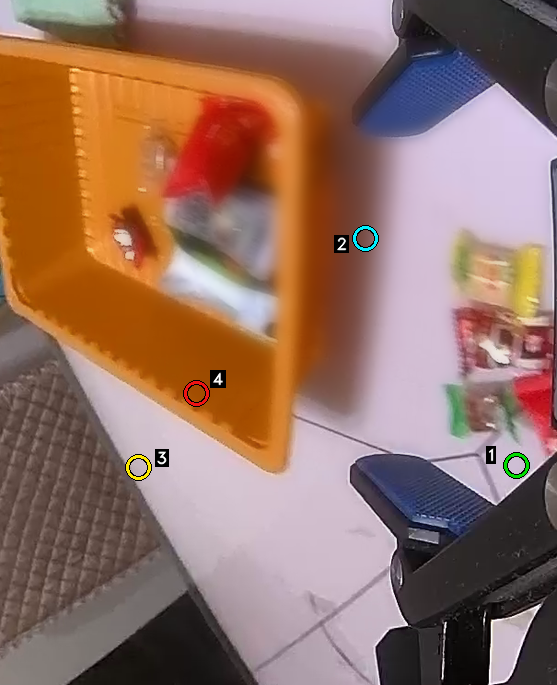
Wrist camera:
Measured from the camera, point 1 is 13.9 inches away.
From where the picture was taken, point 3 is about 24.8 inches away.
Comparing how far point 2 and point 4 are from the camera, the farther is point 4.
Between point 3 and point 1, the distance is 15.0 inches.
